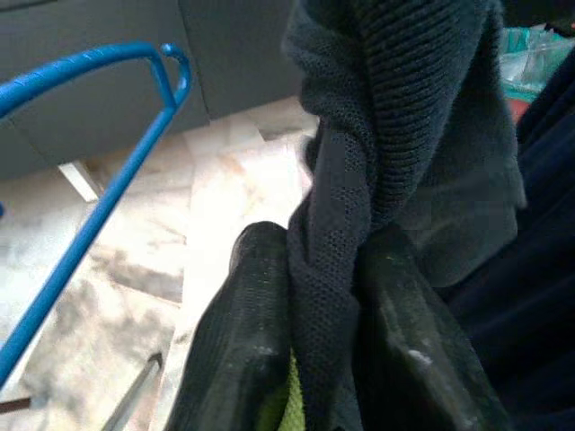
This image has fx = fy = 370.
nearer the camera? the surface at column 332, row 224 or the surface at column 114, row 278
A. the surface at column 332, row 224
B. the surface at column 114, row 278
A.
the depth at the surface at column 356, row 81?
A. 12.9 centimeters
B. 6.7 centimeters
B.
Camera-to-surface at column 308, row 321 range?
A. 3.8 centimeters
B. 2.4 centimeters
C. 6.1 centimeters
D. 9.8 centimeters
C.
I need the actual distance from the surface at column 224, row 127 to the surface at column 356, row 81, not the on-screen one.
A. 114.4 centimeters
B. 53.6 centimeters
A.
